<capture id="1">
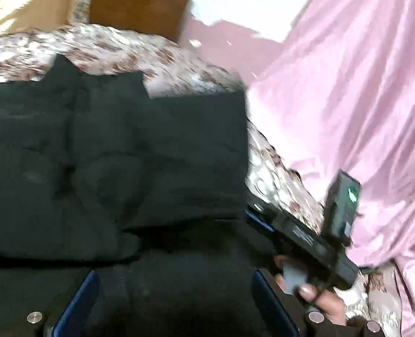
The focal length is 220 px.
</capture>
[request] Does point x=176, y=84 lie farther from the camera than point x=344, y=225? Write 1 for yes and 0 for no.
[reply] 1
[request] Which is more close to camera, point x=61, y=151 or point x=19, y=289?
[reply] Point x=19, y=289.
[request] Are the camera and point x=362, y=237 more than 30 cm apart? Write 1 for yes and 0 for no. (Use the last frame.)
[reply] 1
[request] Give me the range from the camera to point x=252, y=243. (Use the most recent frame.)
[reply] 28.5 cm.
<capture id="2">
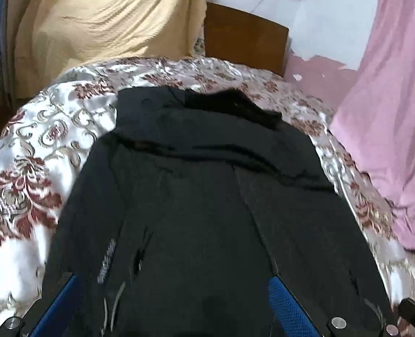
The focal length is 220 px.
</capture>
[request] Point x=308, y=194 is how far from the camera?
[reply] 41.8 cm.
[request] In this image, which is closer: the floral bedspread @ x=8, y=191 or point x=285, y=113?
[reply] The floral bedspread @ x=8, y=191.
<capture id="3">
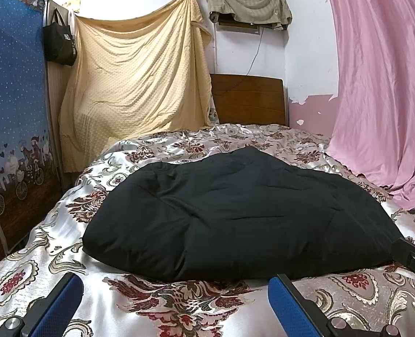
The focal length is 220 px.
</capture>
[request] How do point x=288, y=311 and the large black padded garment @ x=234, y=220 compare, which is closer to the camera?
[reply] Point x=288, y=311.
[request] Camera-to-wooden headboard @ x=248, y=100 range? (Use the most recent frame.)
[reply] 198.6 cm.
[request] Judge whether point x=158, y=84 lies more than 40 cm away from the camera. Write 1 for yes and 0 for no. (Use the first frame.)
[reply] 1
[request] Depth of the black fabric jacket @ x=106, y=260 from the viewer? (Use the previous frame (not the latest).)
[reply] 19.5 cm.
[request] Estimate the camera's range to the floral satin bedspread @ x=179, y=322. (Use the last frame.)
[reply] 13.9 cm.
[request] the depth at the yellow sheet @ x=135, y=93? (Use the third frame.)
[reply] 150.1 cm.
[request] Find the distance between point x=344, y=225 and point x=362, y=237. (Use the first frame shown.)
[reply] 41.6 cm.
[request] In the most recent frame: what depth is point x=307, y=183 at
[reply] 34.3 cm.
